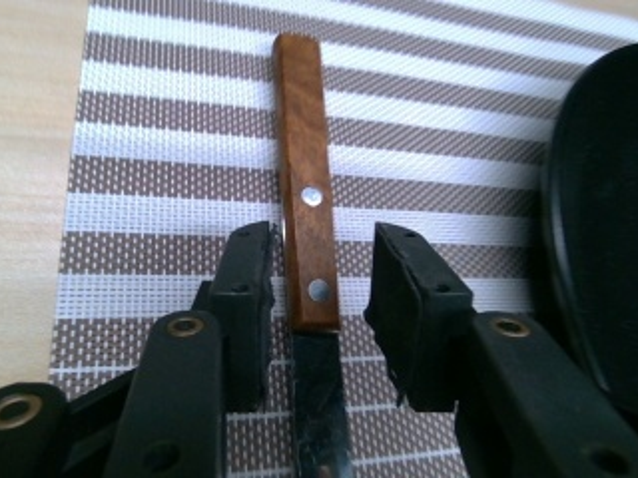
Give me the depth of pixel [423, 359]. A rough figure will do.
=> 8 cm.
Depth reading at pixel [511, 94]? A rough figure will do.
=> 18 cm.
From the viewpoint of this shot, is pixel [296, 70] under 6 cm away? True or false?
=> False.
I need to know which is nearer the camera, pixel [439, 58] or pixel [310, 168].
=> Pixel [310, 168].
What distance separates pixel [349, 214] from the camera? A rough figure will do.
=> 14 cm.
